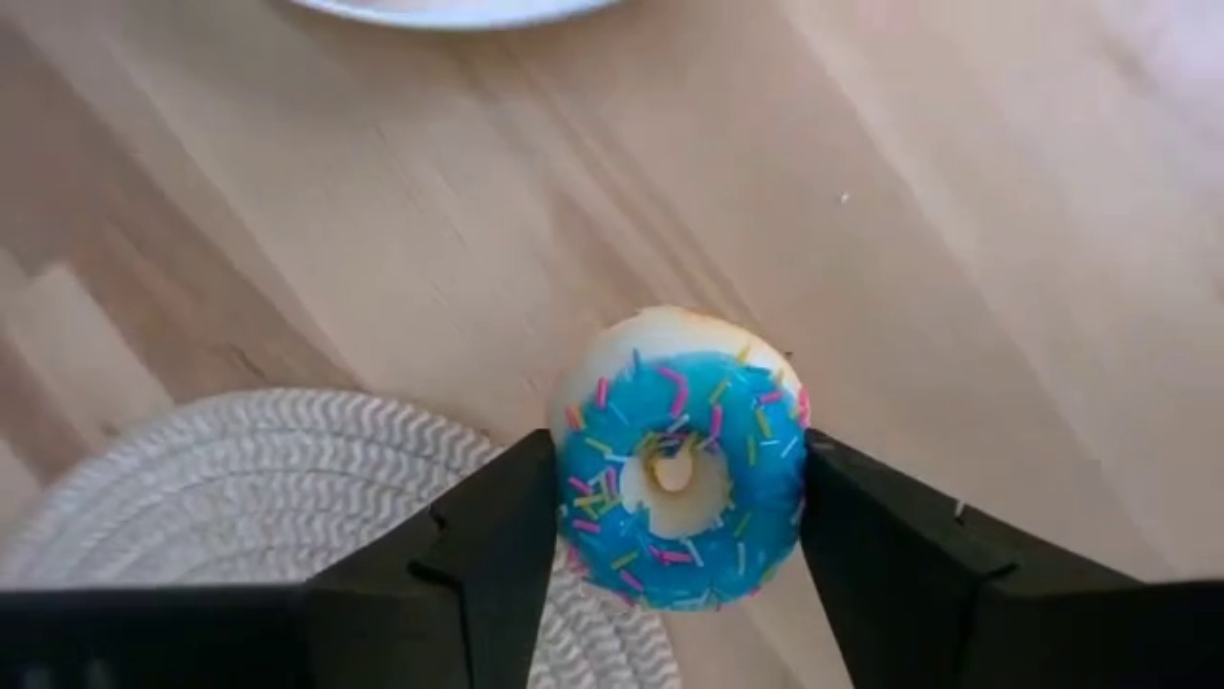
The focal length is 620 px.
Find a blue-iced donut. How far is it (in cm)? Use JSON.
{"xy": [677, 414], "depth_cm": 9.6}
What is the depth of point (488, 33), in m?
0.146
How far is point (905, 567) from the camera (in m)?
0.070
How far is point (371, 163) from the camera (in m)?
0.151
